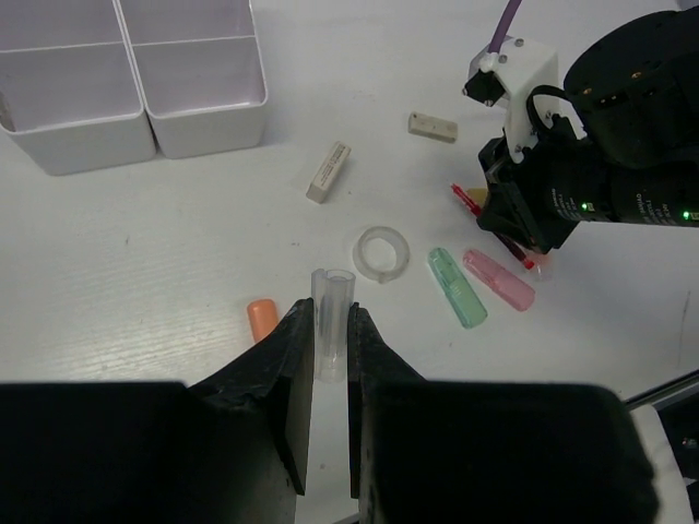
Q: What distance is the point at <272, 230> from the camera at (meters)? Round it. Leave out the unit.
A: 0.40
Q: Depth difference? the point at <292, 88> vs. the point at <346, 408>. In meters, please. Round it. Leave out the unit.
A: 0.06
Q: For this image, determine the depth of the point at <298, 337>. In meters, please. Round it. Leave out the unit.
A: 0.11
